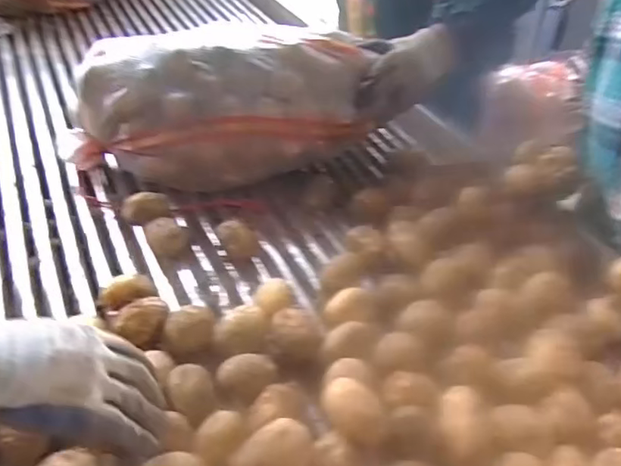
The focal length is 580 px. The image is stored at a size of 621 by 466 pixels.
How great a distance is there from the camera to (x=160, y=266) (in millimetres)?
734

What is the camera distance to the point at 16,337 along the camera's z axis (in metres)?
0.43

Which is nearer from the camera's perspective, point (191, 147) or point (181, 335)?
point (181, 335)

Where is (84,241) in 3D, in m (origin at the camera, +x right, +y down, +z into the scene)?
(-0.304, 0.012, 0.777)

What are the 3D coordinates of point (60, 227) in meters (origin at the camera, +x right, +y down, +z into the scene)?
(-0.345, -0.008, 0.800)

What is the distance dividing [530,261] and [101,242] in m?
0.57

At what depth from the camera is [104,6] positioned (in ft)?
5.11

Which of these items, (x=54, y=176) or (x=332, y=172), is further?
(x=332, y=172)

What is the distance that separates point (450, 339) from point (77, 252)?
0.49m

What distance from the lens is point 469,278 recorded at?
0.72 meters

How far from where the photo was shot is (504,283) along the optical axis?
0.73 metres

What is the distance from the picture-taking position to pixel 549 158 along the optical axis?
798mm

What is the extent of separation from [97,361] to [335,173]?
604mm

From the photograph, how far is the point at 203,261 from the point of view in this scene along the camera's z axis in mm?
760

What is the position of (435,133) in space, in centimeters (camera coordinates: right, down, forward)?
(23.5, -18.7, 108.4)

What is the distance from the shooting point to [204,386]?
1.865 ft

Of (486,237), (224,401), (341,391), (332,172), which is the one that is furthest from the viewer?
(332,172)

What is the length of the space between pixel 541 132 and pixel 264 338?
4.706 feet

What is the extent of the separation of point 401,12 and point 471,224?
0.49 meters

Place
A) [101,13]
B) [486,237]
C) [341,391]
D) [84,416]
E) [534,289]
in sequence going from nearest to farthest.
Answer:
[84,416] → [341,391] → [534,289] → [486,237] → [101,13]

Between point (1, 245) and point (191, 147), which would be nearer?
point (1, 245)

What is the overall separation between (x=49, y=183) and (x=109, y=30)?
709 mm

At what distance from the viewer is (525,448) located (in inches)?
21.30
